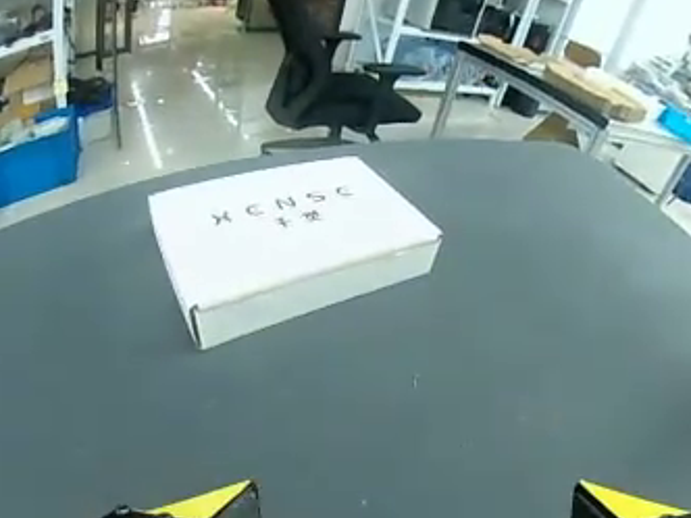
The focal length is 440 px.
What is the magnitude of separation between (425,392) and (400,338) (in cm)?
4.8

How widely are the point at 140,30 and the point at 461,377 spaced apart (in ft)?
17.560

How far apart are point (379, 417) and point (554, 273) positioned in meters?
0.256

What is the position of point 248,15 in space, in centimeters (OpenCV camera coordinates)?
(-111.7, -265.4, 415.3)

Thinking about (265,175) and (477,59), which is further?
(477,59)

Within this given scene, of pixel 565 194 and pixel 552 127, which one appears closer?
pixel 565 194

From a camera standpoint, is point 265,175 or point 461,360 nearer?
point 461,360

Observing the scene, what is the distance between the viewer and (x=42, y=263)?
0.328 metres

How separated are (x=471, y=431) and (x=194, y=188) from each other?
29.6 cm

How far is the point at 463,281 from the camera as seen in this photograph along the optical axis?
1.224ft

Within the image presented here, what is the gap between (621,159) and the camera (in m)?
2.922

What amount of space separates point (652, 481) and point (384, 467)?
205 millimetres

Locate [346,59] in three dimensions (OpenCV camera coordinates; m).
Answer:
(-0.039, -1.469, 2.985)

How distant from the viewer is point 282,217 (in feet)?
1.127

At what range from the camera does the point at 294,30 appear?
4.706 ft

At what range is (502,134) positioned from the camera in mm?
2992

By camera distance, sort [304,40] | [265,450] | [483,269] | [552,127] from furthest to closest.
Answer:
[552,127] > [304,40] > [483,269] > [265,450]

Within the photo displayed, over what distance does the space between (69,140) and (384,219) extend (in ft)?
6.402

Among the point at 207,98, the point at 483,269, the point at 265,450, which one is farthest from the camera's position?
the point at 207,98

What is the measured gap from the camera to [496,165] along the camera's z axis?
0.585 meters

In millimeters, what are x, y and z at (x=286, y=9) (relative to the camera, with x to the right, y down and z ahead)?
(-240, -899, 1382)

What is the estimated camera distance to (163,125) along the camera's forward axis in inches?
90.52

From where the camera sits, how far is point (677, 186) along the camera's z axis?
2970 millimetres
